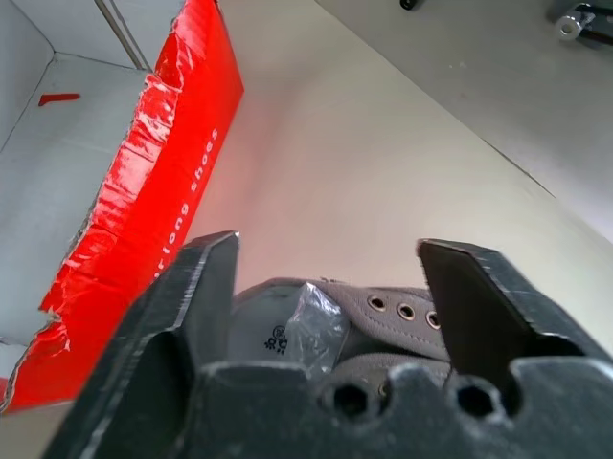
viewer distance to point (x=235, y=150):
23 cm
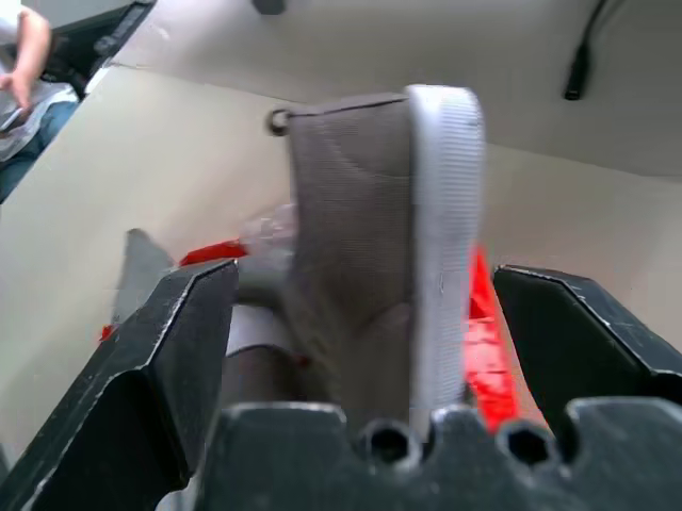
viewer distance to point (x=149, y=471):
6 cm
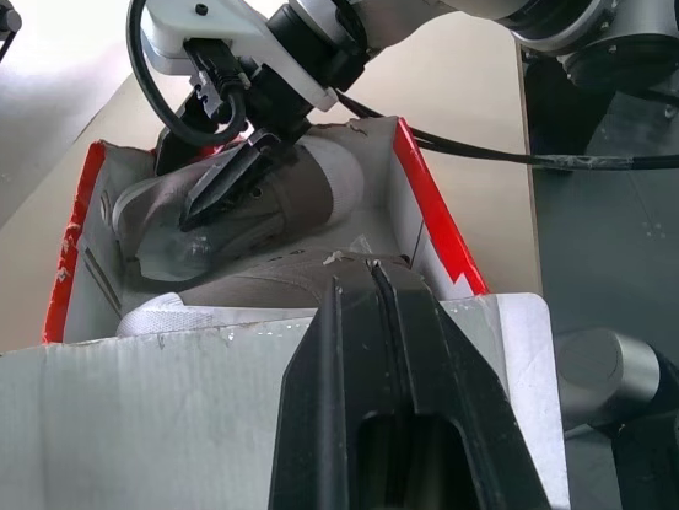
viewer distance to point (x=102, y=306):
25 cm
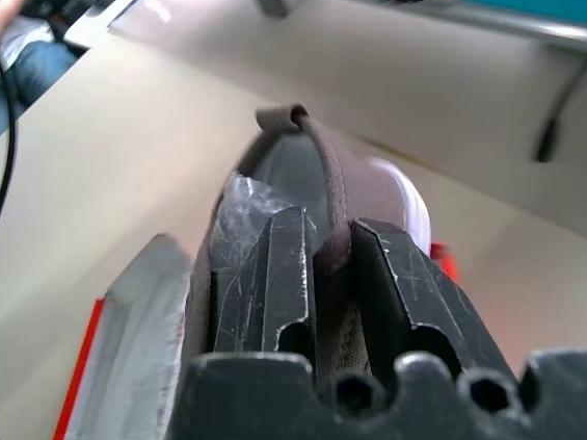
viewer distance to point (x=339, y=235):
9 cm
